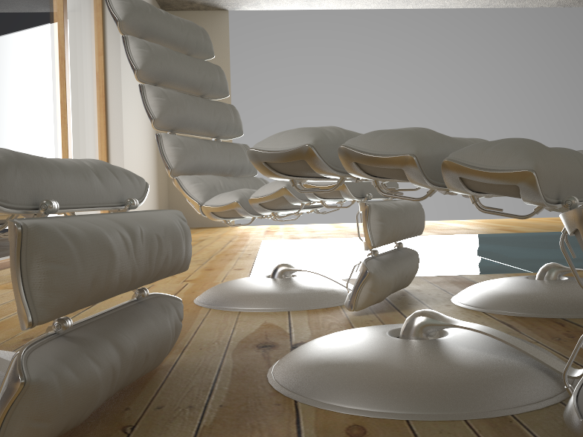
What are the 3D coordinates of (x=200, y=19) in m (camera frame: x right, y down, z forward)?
(-1.03, -2.25, 7.46)

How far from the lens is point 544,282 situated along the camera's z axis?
181cm

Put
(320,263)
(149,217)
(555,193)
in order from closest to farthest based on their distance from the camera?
(555,193), (149,217), (320,263)

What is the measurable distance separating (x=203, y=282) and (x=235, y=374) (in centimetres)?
136

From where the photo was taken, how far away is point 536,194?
0.82m

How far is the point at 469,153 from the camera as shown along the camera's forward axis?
85 cm

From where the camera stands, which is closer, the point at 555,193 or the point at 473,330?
the point at 555,193

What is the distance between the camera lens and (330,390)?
3.33 feet

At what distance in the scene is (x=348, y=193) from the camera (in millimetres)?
1748

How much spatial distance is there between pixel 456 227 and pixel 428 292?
3.98 m

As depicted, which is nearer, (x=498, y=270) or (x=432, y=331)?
(x=432, y=331)

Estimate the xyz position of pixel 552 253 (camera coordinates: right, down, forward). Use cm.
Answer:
(132, 18, 330)

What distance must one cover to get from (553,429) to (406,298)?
114 centimetres

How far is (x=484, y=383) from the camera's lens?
38.5 inches

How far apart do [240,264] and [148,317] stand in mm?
2044

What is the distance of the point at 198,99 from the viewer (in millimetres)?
2173

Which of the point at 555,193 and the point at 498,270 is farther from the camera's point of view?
the point at 498,270

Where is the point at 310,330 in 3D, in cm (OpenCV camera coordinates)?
(5, 27, 158)

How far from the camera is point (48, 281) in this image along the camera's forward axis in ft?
2.51

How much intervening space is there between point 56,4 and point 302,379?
154 inches

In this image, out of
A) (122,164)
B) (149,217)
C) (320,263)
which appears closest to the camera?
(149,217)

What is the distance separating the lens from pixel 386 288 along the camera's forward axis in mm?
1799

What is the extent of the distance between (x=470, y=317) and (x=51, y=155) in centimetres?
320
